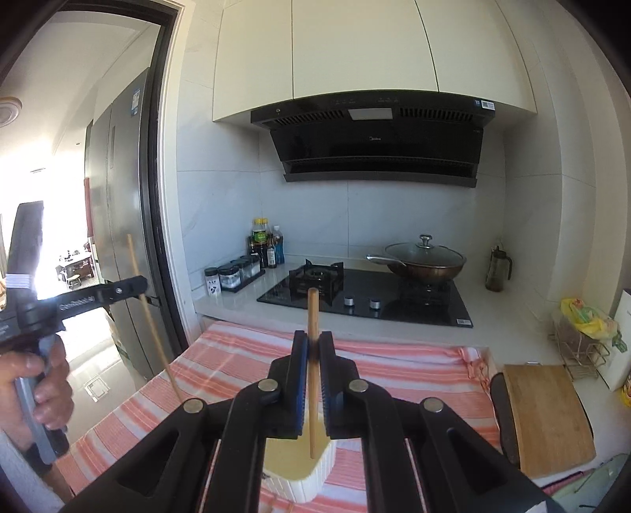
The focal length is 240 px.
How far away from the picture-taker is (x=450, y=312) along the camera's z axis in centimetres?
70.5

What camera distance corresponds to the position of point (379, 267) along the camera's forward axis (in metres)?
1.127

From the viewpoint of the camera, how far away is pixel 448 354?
0.540 meters

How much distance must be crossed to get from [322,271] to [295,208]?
414mm

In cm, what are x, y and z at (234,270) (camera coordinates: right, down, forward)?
(-31.3, -1.0, 95.3)

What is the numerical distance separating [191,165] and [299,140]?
1.504 feet

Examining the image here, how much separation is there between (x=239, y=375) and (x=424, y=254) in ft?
2.239

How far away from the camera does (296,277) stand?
955 mm

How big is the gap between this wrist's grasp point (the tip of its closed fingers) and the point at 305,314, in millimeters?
644

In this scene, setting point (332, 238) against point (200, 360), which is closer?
point (200, 360)

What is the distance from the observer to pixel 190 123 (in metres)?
0.714

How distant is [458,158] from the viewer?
752 millimetres

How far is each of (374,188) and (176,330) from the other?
42.53 inches

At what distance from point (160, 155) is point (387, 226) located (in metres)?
0.998

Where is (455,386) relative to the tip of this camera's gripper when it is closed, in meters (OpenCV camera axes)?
(0.353, 0.241, 0.340)

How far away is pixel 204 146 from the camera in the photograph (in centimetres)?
81.7

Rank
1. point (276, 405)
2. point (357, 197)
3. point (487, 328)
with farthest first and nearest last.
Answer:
point (357, 197) → point (487, 328) → point (276, 405)

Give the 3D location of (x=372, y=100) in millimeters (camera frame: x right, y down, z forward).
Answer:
(197, -554, 614)

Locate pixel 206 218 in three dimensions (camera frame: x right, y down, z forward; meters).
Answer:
(-0.426, -0.223, 0.903)

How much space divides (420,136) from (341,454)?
1011 millimetres

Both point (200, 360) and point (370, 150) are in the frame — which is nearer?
point (200, 360)

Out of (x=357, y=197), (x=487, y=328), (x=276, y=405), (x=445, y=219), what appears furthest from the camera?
(x=357, y=197)

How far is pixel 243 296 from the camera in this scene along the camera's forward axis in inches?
35.75

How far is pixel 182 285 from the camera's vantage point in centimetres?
81.3

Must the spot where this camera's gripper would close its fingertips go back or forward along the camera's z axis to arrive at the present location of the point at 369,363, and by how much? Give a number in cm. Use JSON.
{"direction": "forward", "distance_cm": 46.6}

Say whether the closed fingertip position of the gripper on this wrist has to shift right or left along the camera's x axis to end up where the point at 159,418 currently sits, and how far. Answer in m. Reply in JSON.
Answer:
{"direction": "left", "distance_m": 0.346}

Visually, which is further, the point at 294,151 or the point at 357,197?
the point at 357,197
